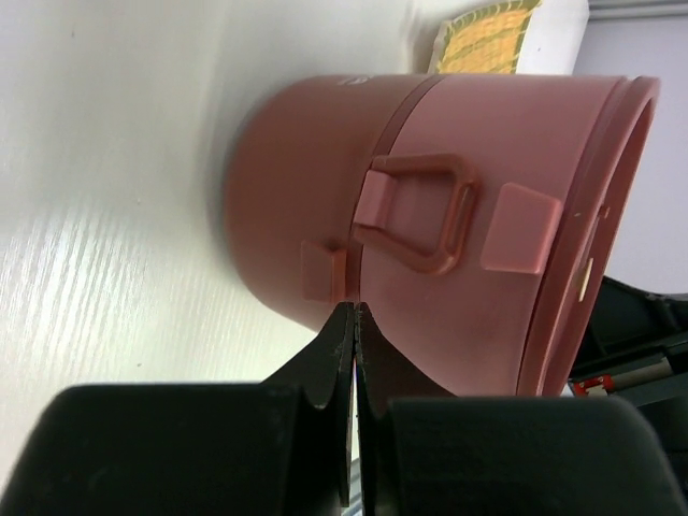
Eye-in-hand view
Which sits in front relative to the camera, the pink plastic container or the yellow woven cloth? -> The pink plastic container.
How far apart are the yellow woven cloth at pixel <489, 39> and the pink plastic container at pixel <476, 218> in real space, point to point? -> Roughly 36.0 centimeters.
